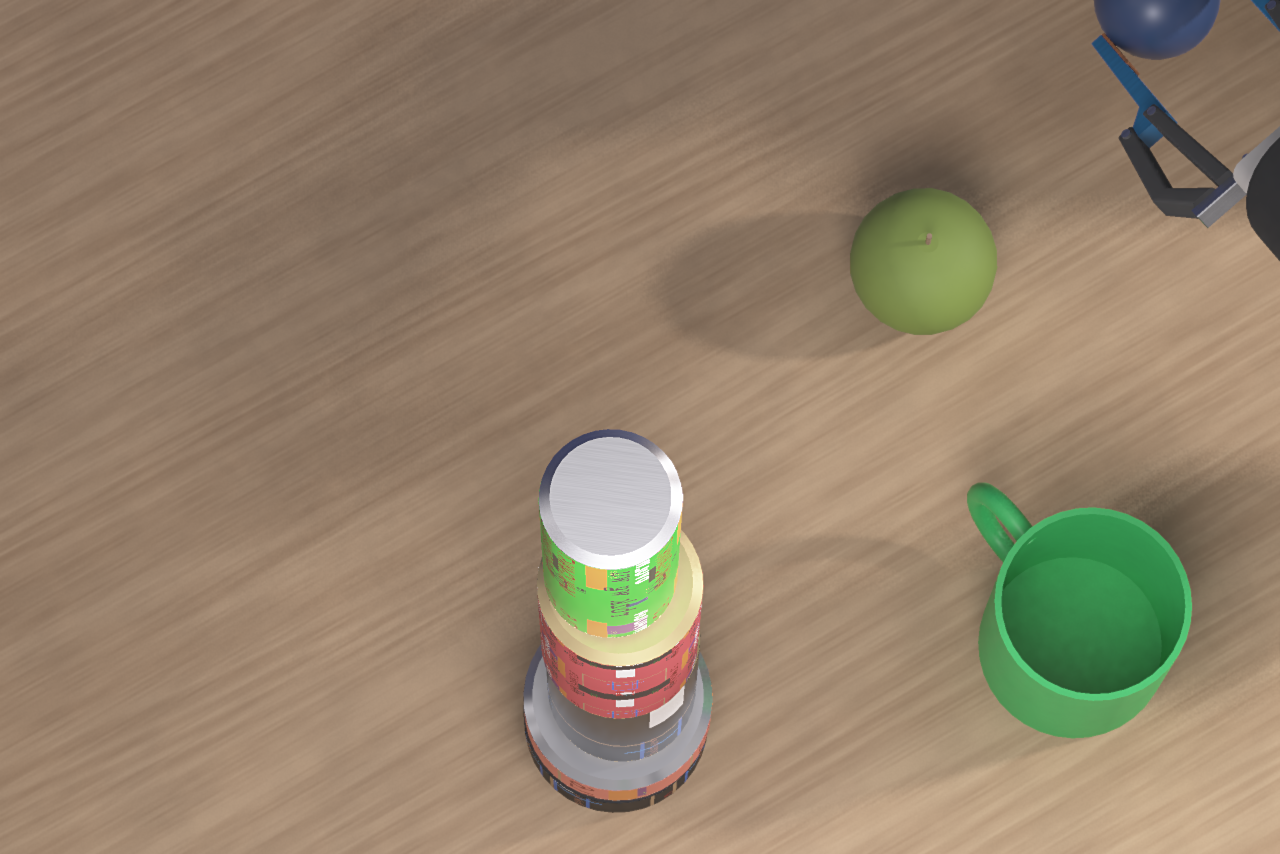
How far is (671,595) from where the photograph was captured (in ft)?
5.805

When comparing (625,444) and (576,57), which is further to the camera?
(576,57)

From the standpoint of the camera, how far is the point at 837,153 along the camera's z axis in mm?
2159

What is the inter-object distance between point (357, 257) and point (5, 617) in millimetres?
238

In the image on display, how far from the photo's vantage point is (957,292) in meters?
2.086

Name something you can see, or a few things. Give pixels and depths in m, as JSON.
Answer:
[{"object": "mug", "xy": [1078, 615], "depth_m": 2.100}]

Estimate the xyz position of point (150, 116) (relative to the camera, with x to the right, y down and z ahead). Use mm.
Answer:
(-235, -149, 2162)

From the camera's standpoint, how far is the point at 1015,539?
2.035m

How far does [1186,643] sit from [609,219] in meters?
0.339

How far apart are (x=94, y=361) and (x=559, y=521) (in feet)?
1.751

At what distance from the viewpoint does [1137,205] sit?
215.4cm

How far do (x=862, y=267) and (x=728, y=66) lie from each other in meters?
0.138

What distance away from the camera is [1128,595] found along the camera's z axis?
210.3 cm

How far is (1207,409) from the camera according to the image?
6.985ft

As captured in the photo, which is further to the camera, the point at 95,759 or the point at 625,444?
the point at 95,759

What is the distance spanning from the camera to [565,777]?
202.4 centimetres

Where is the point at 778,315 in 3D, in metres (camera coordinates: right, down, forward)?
(0.066, -0.053, 2.139)
